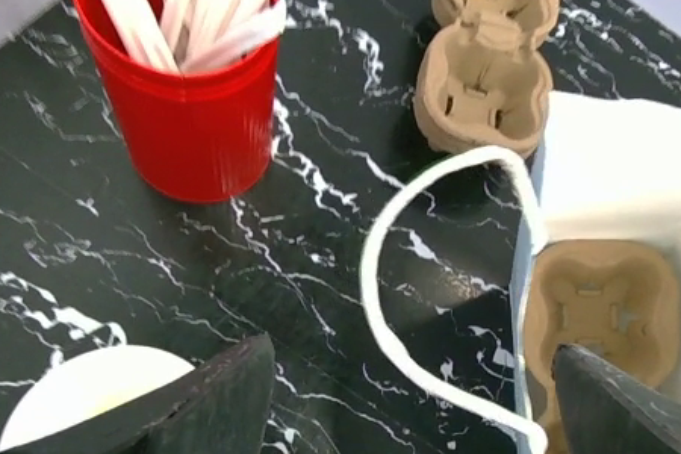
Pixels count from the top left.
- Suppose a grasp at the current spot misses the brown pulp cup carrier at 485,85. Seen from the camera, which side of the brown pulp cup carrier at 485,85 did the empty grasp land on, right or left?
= left
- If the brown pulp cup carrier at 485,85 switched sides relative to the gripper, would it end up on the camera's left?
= yes
